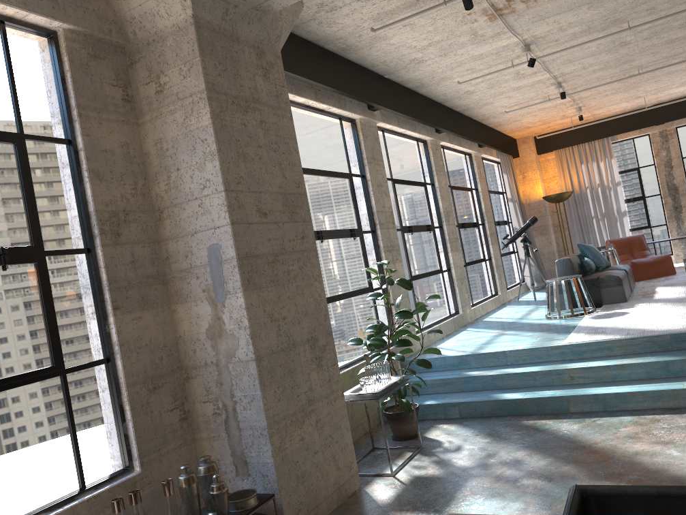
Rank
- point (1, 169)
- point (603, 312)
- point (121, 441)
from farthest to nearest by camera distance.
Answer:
point (603, 312)
point (121, 441)
point (1, 169)

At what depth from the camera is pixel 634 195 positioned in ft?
41.2

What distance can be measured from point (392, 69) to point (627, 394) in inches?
164

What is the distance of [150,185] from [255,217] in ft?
2.30

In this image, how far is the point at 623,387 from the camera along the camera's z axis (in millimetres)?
4949

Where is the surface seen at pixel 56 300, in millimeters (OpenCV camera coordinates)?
(-1506, 227, 3174)

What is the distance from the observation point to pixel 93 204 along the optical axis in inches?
134

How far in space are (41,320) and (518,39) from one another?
5.63 m

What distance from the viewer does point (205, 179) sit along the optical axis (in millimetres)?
3582

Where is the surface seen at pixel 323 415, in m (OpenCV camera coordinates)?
(-0.13, 1.05, 4.02)

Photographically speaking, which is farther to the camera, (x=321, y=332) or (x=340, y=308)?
(x=340, y=308)

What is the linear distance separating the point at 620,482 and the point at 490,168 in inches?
351

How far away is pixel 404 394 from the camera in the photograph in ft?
16.6

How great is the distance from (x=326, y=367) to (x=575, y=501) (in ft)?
8.27

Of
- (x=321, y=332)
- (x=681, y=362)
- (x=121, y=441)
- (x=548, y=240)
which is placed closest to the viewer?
(x=121, y=441)

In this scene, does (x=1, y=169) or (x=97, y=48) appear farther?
(x=97, y=48)

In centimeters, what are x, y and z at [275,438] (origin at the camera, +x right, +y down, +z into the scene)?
(-39, 106, 353)

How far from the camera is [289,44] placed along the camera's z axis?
17.1ft

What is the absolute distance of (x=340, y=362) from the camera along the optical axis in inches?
219

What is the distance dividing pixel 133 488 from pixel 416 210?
17.8ft

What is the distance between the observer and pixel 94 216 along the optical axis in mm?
3400

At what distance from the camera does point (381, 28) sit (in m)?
5.36

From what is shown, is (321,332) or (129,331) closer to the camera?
(129,331)
